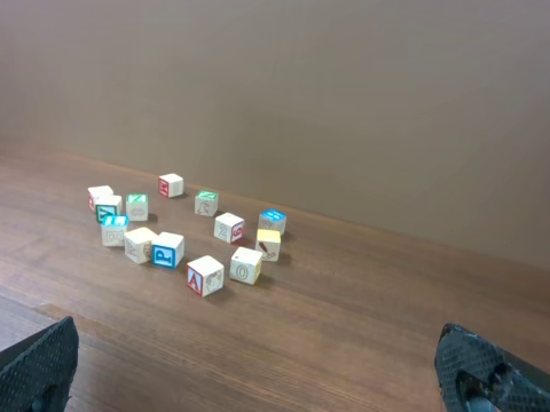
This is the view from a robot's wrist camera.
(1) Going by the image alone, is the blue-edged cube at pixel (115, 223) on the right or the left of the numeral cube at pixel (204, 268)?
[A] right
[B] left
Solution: B
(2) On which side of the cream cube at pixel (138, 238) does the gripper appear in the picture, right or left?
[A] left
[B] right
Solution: B
